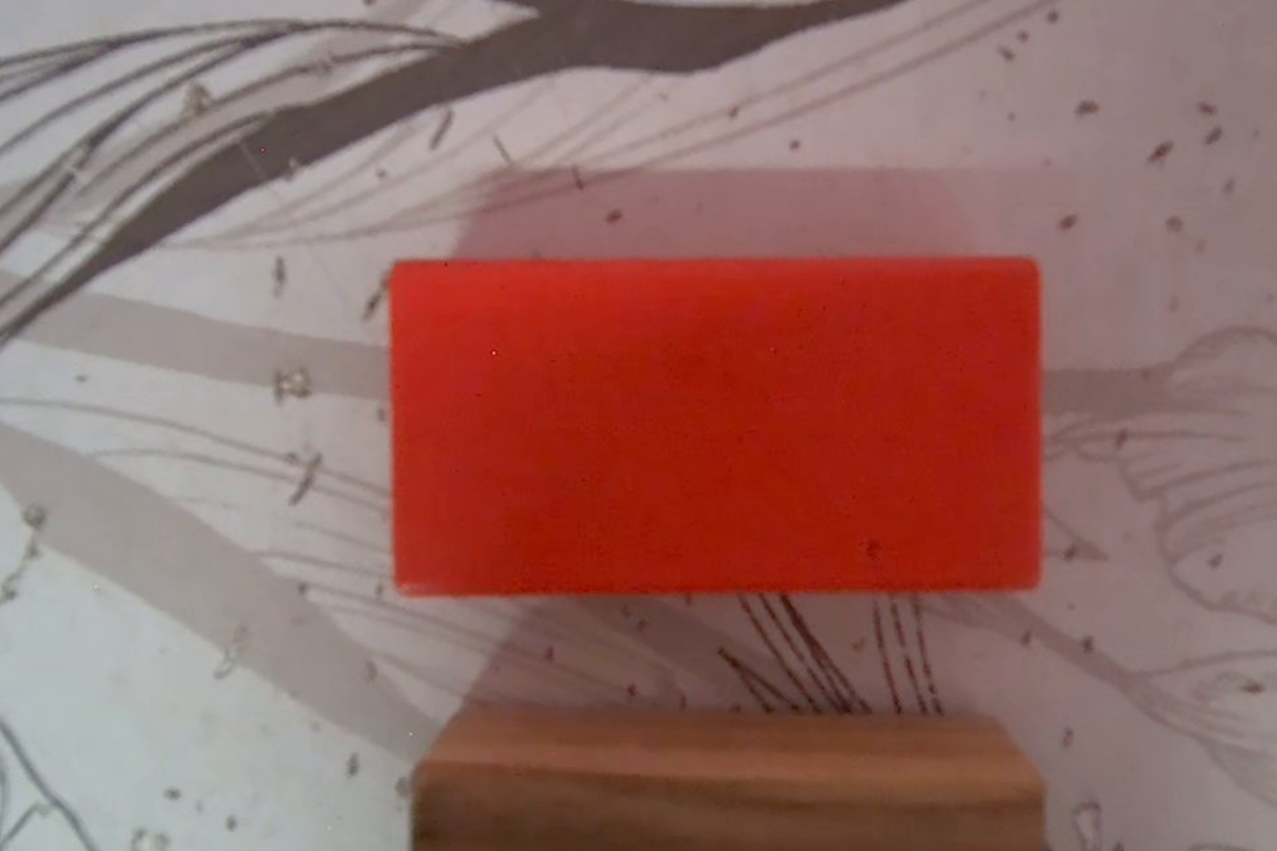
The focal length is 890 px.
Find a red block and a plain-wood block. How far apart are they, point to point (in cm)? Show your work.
Red block: pixel (715, 426), depth ≈ 8.3 cm
Plain-wood block: pixel (722, 835), depth ≈ 8.2 cm
Offset across the image ≈ 3.5 cm
Depth offset = 8.3 - 8.2 = 0.1 cm
Straight-line distance = sqrt(offset across the image^2 + depth offset^2) = sqrt(3.5^2 + 0.1^2) = 3.5 cm
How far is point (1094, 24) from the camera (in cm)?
9.7
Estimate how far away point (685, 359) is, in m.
0.082
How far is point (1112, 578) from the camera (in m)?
0.099
